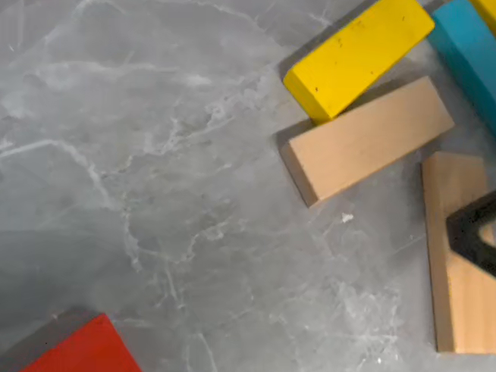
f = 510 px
Question: Judging by the image, how wide do you think the long yellow block near (335, 73) is (inches)?
Answer: Approx. 1.2 in

Question: Tell me if the plain wood block near (346, 149) is wider than 2 in. Yes or no?
Answer: No

Question: Between the plain wood block near (346, 149) and the long yellow block near (335, 73), how far is it (inches)?
Answer: Approx. 1.4 in

